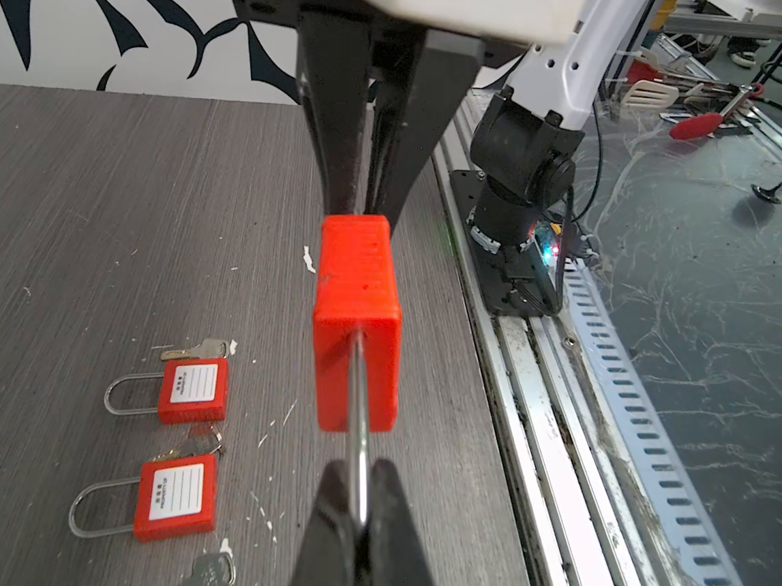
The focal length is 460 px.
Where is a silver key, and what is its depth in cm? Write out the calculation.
Location: (214, 347)
Edge pixels: (165, 351), (229, 348)
Span in pixels = sqrt((229 - 165)^2 + (351 - 348)^2) = 64 px
Real span ≈ 5.1 cm
Depth = focal length * real span / span in pixels = 460 * 5.1 / 64 = 36.7 cm
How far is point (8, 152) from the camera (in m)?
0.531
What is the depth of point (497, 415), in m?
0.374
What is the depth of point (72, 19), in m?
0.637
